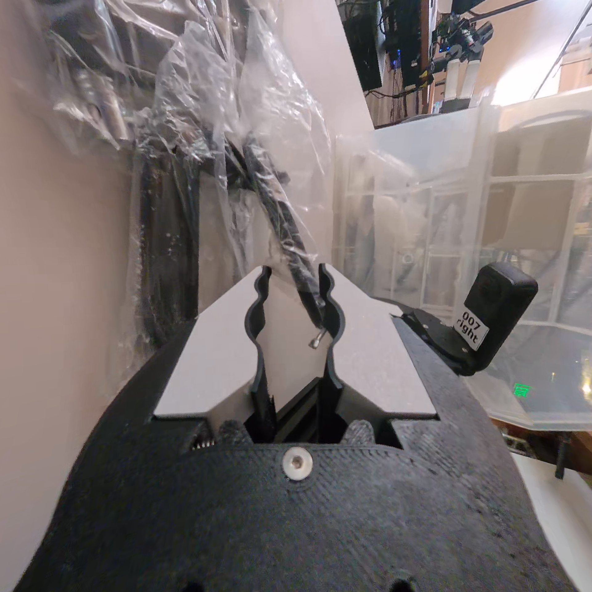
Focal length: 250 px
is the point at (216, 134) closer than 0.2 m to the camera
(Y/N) Y
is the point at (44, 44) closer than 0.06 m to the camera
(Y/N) N
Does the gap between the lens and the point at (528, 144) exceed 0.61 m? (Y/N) N
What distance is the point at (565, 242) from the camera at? approx. 0.266 m
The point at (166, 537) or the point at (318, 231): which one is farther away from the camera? the point at (318, 231)
